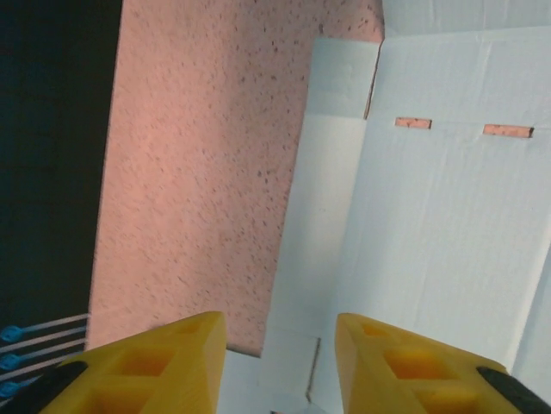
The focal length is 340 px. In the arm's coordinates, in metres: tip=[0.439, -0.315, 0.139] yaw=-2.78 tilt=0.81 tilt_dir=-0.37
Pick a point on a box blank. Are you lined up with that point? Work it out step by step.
Box blank: pixel (448, 216)
Spot straight below the gripper: (414, 272)
Offset right in the image ≈ 0.017 m
Offset up in the image ≈ 0.032 m
Image right, in the arm's axes = (cos(yaw), sin(yaw)) = (cos(-2.78), sin(-2.78)) = (-0.935, -0.354)
Image up, in the arm's axes = (-sin(yaw), cos(yaw)) = (0.354, -0.935)
Move = offset right · image right + offset up · image up = 0.017 · (-0.935, -0.354) + 0.032 · (0.354, -0.935) = (-0.005, -0.036) m
New position = tip + move = (0.439, -0.315) + (-0.005, -0.036) = (0.434, -0.351) m
Length of the move = √((-0.005)² + (-0.036)²) = 0.036 m
Lined up (within 0.02 m)? 0.036 ≥ 0.02, so no
